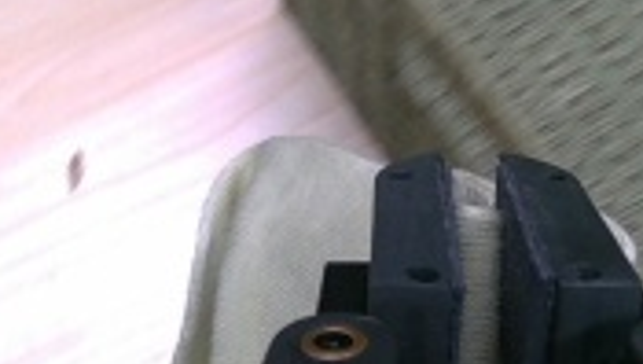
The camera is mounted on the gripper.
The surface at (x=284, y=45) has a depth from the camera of 35.0 centimetres.
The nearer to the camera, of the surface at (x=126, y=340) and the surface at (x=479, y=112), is the surface at (x=479, y=112).
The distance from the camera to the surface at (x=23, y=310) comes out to 31.2 centimetres.
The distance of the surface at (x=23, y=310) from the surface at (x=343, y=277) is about 24.1 centimetres.
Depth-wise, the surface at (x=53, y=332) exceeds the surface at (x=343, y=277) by 20.6 centimetres.
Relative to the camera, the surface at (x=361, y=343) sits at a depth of 7.6 centimetres.
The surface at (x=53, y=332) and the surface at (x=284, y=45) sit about 14.8 centimetres from each other.
